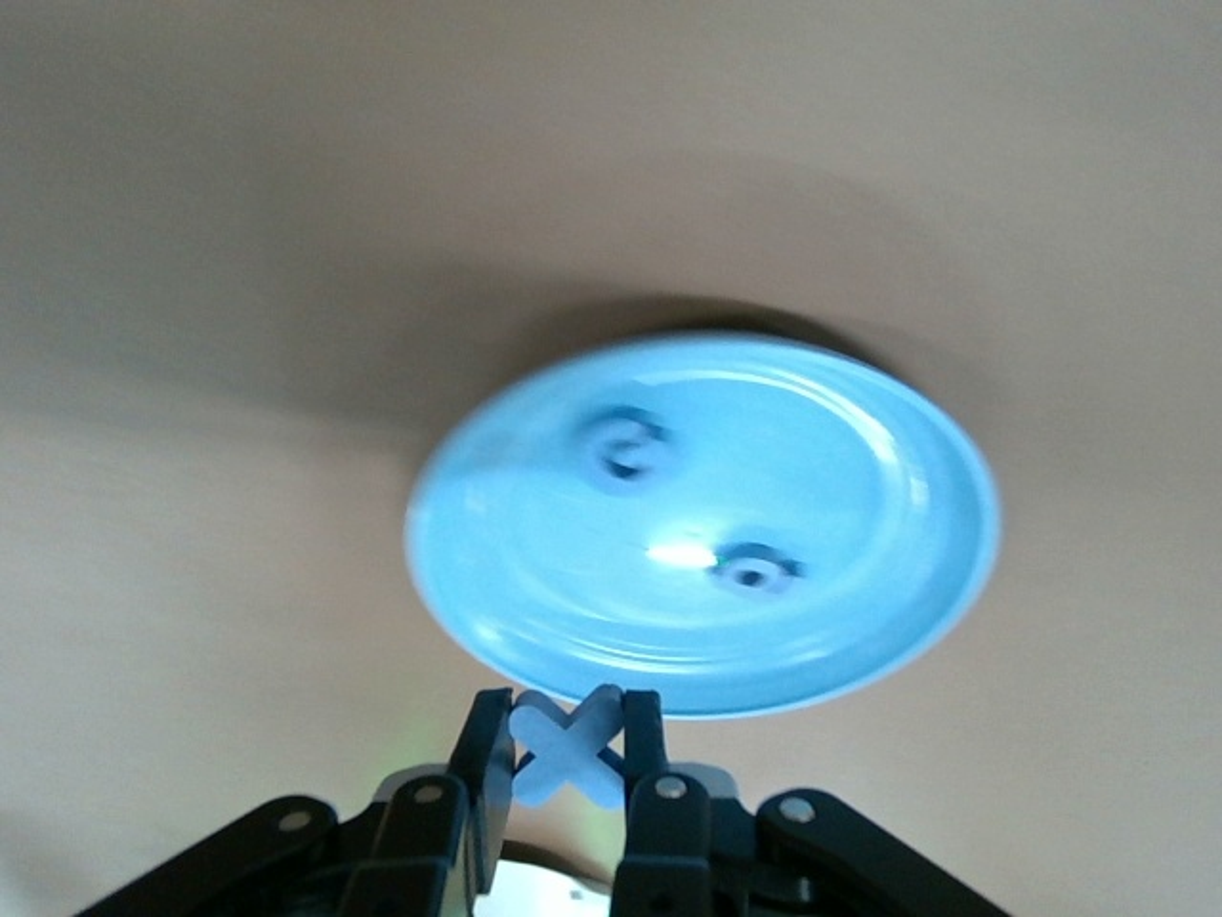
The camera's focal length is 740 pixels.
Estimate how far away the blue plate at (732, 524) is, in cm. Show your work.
Real span ≈ 19.3 cm
Edge pixels: (407, 526), (999, 526)
Span in the image = 999 - 407 = 592 px
Depth = focal length × real span / span in the image = 740 × 19.3 / 592 = 24.1 cm
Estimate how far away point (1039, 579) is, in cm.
29.1
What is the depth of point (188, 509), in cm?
27.5
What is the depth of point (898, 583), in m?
0.276
